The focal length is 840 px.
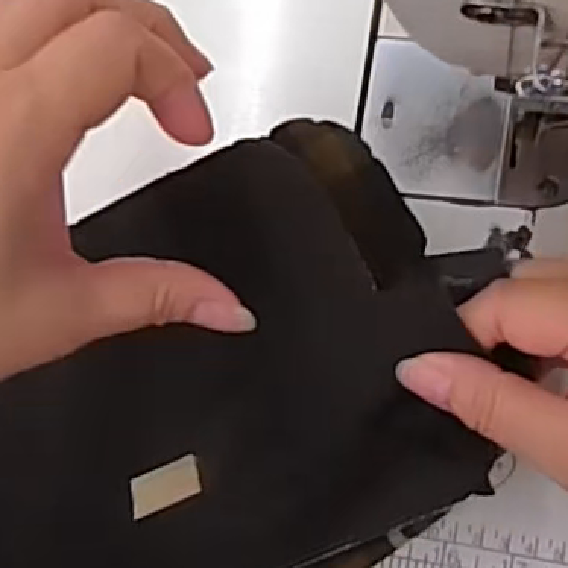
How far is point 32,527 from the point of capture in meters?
0.339

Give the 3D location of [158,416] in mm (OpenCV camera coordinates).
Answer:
(-50, 53, 332)

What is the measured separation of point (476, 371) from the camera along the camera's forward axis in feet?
0.847

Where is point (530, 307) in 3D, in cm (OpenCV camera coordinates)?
(7.4, 0.7, 25.2)

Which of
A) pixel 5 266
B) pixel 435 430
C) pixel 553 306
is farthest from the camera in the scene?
pixel 435 430

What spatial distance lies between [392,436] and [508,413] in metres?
0.048

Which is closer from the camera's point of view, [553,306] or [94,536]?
[553,306]

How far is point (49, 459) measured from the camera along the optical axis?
0.345 m

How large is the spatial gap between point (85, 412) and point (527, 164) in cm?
20.3

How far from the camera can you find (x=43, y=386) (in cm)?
35.1

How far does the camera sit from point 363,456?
0.947 ft

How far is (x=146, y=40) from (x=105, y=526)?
18.8 cm

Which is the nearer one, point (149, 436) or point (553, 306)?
point (553, 306)

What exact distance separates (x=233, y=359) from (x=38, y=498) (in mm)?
103

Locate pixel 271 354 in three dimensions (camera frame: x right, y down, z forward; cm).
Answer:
(-0.5, 2.7, 31.4)

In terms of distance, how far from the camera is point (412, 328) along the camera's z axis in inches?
11.18

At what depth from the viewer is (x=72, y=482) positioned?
0.339 meters

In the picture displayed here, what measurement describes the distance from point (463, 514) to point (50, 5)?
0.730ft

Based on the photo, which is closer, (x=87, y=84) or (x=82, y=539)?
(x=87, y=84)

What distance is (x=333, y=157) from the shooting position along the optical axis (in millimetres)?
280

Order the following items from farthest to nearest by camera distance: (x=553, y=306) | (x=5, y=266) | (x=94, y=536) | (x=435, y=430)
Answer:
(x=94, y=536) → (x=435, y=430) → (x=553, y=306) → (x=5, y=266)

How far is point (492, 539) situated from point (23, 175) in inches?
8.33

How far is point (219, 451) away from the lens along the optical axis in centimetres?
32.0
